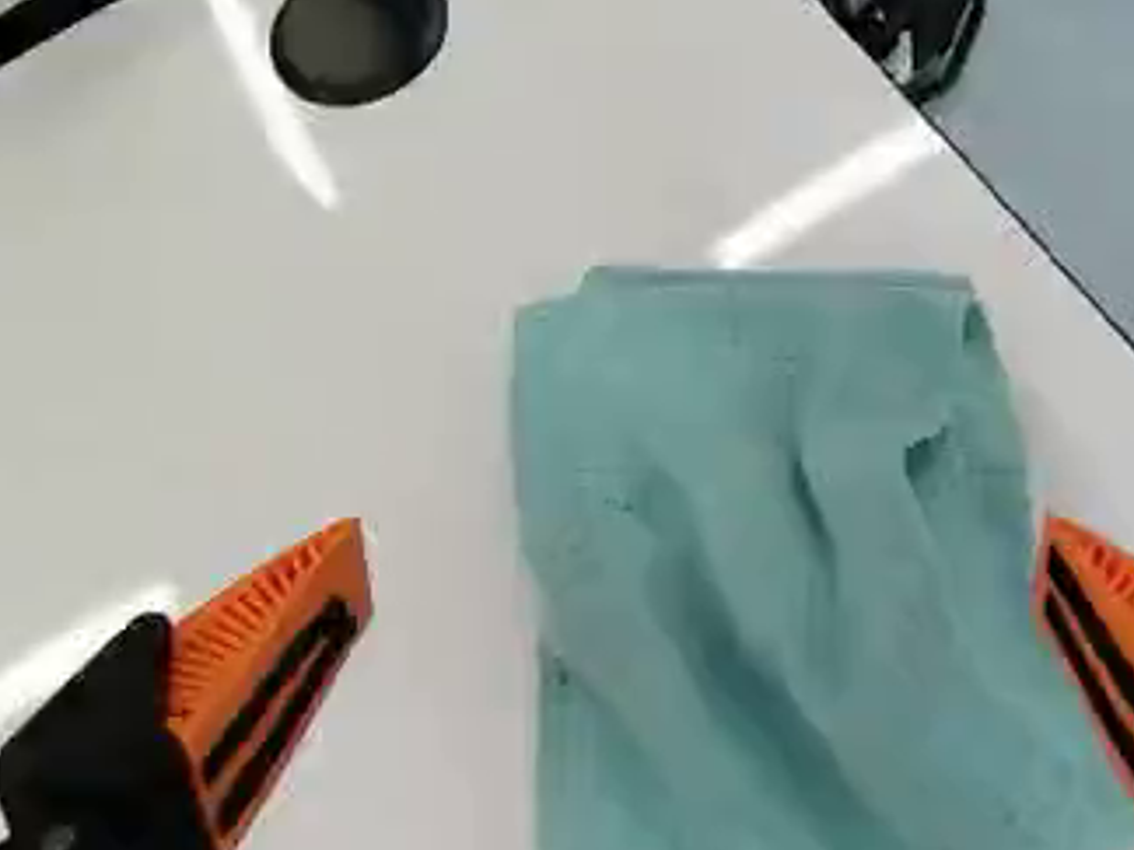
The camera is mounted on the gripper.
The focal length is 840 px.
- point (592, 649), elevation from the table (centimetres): 3
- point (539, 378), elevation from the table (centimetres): 2
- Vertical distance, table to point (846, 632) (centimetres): 4
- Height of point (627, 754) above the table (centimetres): 2
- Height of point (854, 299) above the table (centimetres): 2
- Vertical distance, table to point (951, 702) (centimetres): 4
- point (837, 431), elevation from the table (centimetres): 4
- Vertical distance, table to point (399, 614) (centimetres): 0
